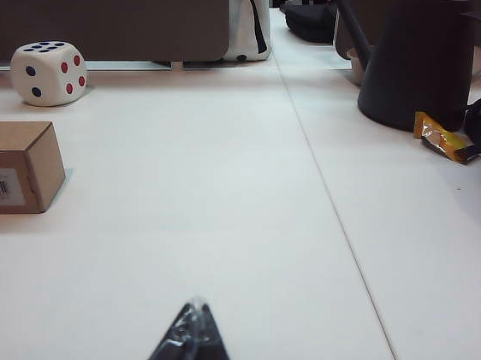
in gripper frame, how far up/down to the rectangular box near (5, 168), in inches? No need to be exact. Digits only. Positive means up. -4
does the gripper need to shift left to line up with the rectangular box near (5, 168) yes
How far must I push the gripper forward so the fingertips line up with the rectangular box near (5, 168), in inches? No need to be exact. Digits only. 9
